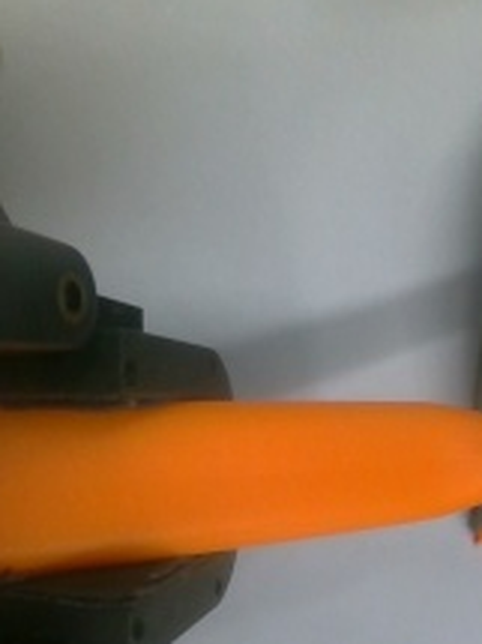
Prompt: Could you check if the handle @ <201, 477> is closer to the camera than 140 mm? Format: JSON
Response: {"estimate": true}

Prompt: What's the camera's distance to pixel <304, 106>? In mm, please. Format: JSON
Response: {"estimate_mm": 187}

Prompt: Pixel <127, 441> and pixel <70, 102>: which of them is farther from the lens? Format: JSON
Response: {"estimate": "pixel <70, 102>"}

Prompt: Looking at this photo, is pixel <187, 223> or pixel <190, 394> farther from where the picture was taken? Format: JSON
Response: {"estimate": "pixel <187, 223>"}

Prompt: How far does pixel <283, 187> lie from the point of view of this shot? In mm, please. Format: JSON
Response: {"estimate_mm": 182}

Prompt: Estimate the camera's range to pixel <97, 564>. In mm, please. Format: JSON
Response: {"estimate_mm": 80}

